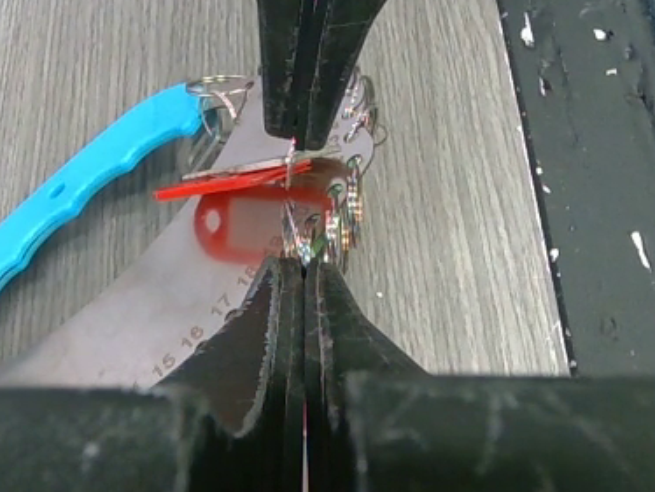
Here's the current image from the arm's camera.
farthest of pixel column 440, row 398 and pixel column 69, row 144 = pixel column 69, row 144
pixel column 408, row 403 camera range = 0.03 meters
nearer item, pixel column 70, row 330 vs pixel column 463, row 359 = pixel column 70, row 330
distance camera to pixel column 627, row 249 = 0.23 meters
